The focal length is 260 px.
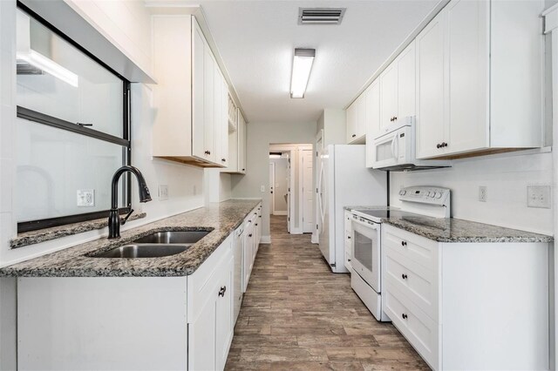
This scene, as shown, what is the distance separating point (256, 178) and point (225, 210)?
7.71ft

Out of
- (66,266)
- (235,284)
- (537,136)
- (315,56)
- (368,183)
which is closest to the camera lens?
(66,266)

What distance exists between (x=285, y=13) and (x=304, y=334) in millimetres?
2466

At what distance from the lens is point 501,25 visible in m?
1.48

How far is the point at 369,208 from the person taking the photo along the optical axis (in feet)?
10.3

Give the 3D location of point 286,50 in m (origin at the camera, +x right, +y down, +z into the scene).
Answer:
(0.07, -1.30, 2.50)

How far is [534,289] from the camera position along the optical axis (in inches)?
56.7

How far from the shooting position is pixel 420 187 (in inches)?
104

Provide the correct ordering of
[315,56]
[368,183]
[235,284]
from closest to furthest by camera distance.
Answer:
1. [235,284]
2. [315,56]
3. [368,183]

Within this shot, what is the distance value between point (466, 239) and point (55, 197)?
2.16 m

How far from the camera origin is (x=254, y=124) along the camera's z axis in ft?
17.1

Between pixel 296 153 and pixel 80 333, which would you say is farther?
pixel 296 153

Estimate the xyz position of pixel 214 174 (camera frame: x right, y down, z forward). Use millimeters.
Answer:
(-981, -167, 3980)

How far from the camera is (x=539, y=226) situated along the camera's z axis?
1.48 metres

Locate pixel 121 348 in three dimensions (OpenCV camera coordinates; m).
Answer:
(-0.56, 0.58, 0.93)

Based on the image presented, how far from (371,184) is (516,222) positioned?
1.90 metres

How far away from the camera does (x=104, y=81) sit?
1649 millimetres

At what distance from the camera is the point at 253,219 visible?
11.0 feet

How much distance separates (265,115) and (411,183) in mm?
2808

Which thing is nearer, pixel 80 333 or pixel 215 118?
pixel 80 333

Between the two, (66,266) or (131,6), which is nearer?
(66,266)

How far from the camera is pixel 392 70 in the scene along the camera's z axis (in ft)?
8.78

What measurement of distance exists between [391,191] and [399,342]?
6.29 ft
